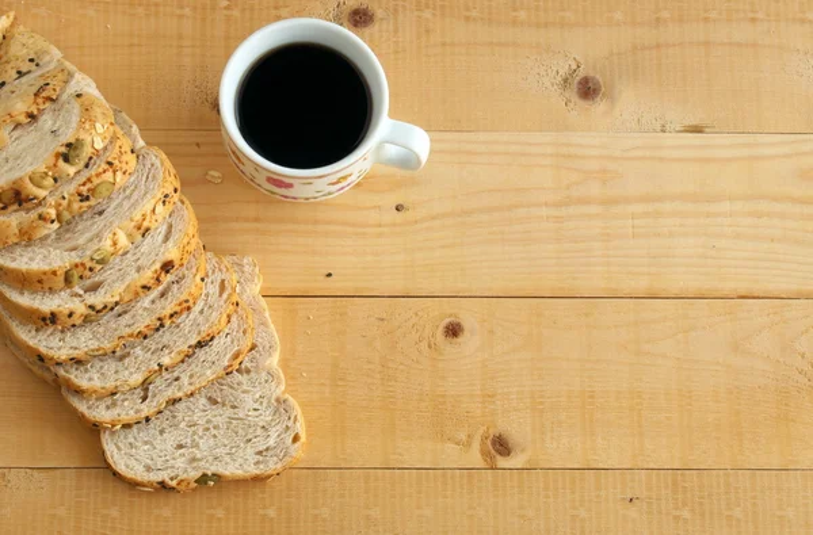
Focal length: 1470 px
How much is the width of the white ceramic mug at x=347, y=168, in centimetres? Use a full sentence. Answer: The white ceramic mug at x=347, y=168 has a width of 9.0 centimeters.
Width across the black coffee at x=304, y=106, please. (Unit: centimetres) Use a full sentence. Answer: Side to side, the width of the black coffee at x=304, y=106 is about 6.8 centimeters.
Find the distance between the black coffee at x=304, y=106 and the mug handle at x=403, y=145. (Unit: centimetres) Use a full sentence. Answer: The Euclidean distance from the black coffee at x=304, y=106 to the mug handle at x=403, y=145 measures 5.7 centimeters.
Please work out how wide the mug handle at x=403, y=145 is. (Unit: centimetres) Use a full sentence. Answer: A gripper closing on the mug handle at x=403, y=145 needs an opening of about 2.5 centimeters.
